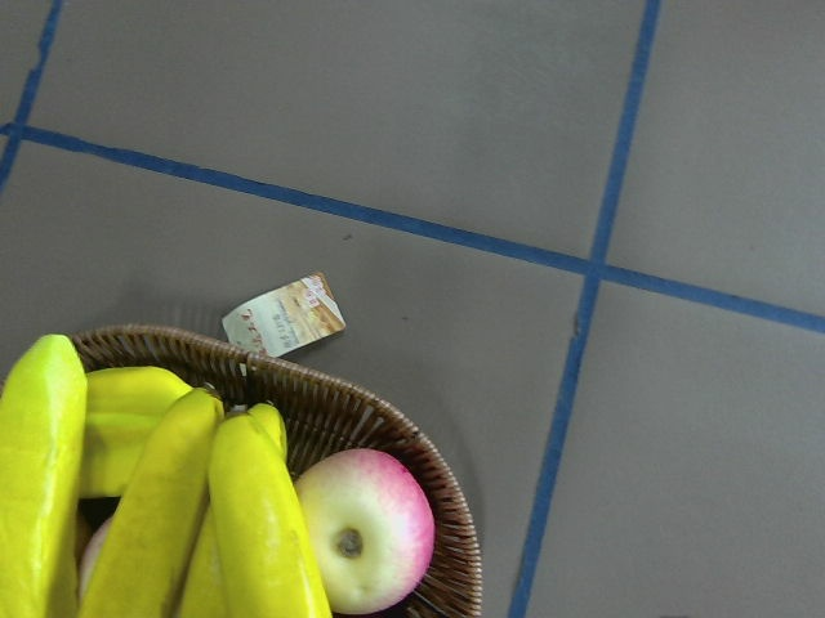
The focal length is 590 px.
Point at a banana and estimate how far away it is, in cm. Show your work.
Position in the image: (138, 573)
Edges: (123, 496), (199, 525)
Size in pixels = √((199 − 123)² + (525 − 496)²) = 81 px
True size ≈ 3.8 cm
Distance from the camera = focal length × true size / size in pixels = 590 × 3.8 / 81 = 27.7 cm
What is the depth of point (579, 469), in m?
0.370
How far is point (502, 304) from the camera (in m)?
0.383
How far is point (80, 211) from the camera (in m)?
0.404
